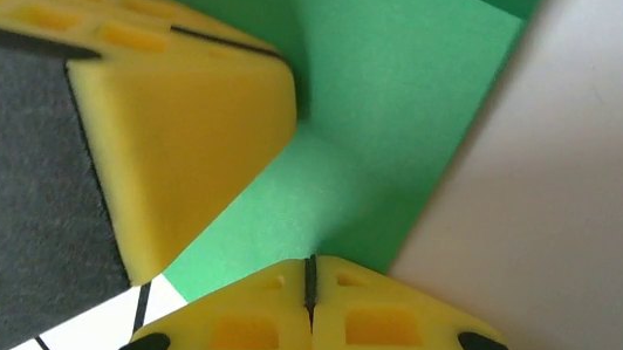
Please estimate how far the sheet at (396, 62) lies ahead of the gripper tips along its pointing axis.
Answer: 7 mm
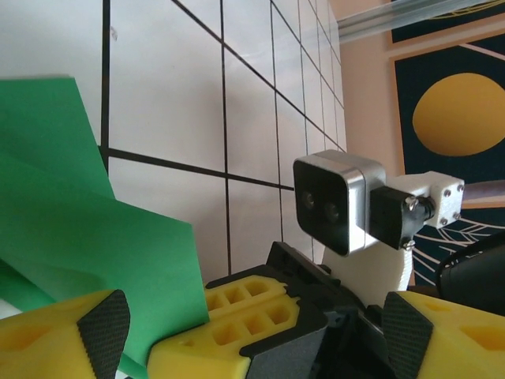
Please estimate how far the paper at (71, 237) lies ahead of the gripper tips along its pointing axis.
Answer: 12 mm
